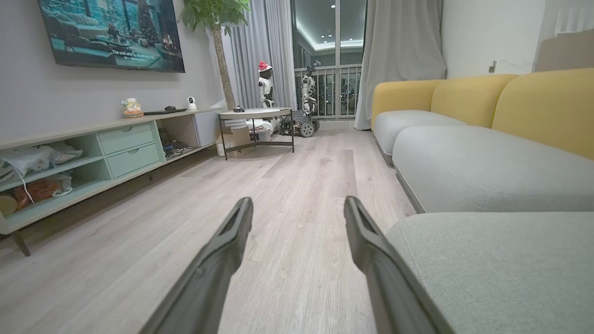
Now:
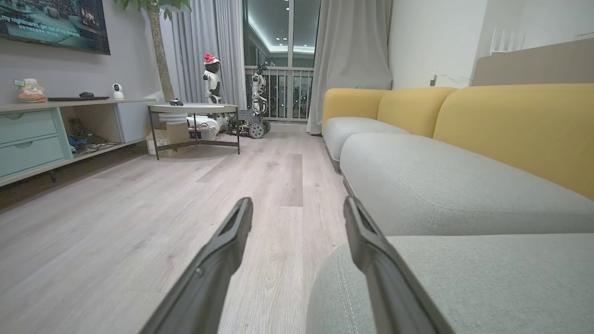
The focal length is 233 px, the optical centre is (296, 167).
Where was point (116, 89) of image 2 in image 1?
[190, 101]
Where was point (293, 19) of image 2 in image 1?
[339, 15]
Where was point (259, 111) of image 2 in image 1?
[309, 111]
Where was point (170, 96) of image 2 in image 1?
[232, 104]
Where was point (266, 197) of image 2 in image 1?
[323, 190]
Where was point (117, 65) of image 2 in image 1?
[190, 81]
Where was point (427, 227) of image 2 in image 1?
[477, 209]
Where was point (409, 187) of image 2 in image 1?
[461, 175]
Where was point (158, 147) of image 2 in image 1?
[226, 149]
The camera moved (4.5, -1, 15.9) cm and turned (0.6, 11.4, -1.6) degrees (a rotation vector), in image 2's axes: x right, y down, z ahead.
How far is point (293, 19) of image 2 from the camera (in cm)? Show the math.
In image 1: (339, 15)
Lens distortion: small
With the camera's turn undone = (339, 15) rotated by (-0.6, -11.4, 1.6) degrees = (296, 22)
Disparity in x = 296 − 293 = 3 px, too small to triangulate
Estimated depth ≈ 355.8 cm
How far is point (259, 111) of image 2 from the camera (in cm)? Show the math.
In image 1: (309, 111)
Lens distortion: small
With the camera's turn undone = (309, 111) rotated by (-0.6, -11.4, 1.6) degrees = (264, 113)
Disparity in x = 264 − 259 = 5 px, too small to triangulate
Estimated depth ≈ 320.5 cm
